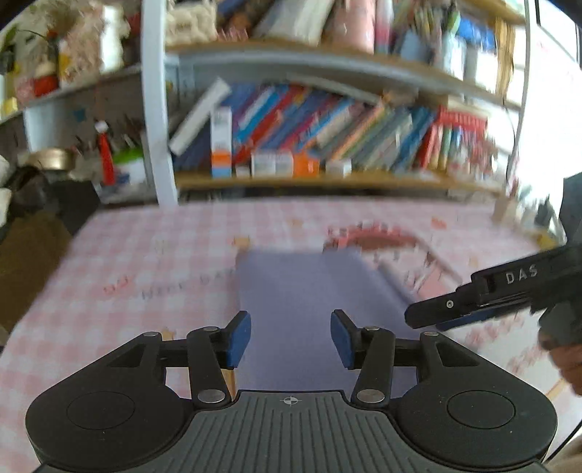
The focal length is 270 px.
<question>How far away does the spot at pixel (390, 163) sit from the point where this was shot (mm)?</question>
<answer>about 651 mm</answer>
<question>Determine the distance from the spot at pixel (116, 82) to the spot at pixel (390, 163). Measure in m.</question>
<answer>about 0.837 m</answer>
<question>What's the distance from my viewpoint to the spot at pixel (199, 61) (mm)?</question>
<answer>about 480 mm</answer>
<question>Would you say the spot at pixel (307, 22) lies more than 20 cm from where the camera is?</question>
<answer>yes</answer>
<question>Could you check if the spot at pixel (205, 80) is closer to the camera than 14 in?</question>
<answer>no</answer>
